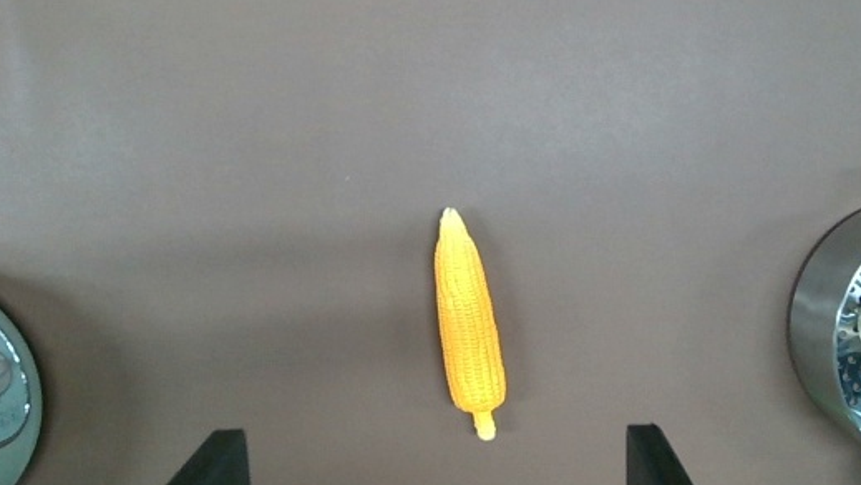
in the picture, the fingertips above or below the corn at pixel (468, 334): Below.
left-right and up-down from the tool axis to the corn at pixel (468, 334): Right: 0.003 m, down: 0.100 m.
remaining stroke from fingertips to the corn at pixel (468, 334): 0.380 m.
